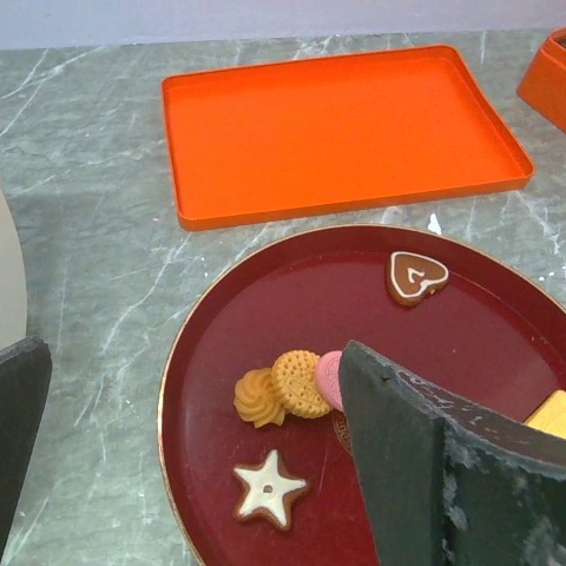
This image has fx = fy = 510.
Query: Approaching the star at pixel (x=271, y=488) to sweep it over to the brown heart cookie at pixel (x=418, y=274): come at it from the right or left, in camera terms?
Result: left
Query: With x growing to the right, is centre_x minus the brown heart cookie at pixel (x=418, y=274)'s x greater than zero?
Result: no
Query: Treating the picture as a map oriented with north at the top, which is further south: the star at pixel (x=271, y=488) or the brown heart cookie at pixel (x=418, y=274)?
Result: the star
